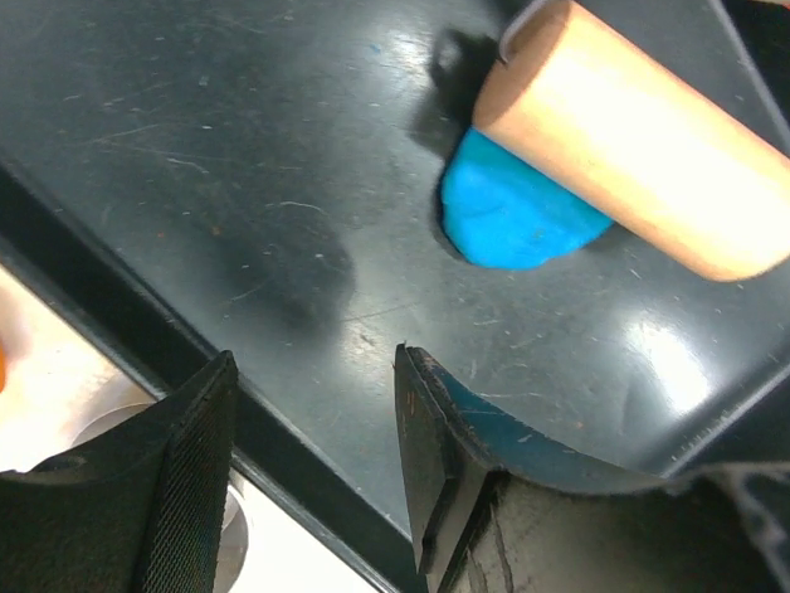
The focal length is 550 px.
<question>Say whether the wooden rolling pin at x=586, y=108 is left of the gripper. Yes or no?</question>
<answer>no</answer>
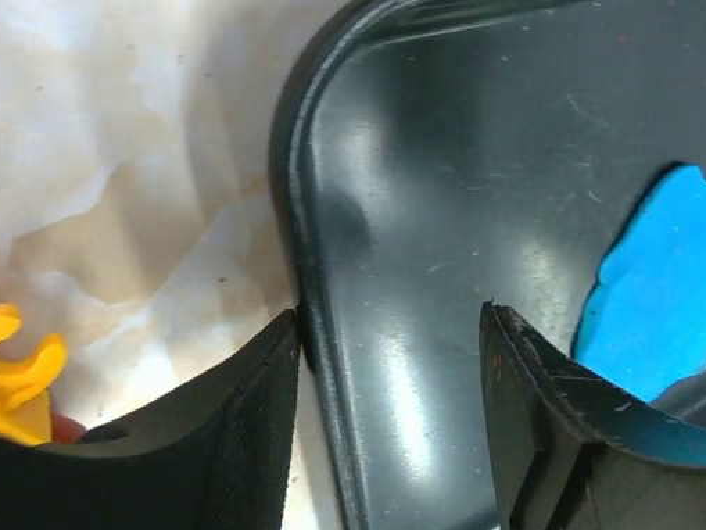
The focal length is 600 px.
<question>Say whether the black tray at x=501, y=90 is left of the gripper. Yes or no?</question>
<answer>no</answer>
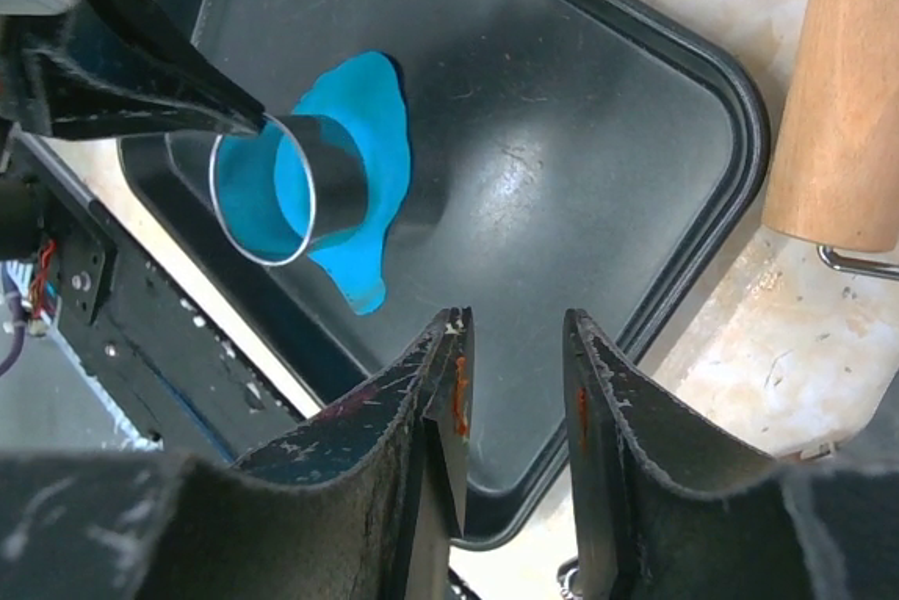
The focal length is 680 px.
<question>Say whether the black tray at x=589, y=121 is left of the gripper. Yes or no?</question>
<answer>no</answer>
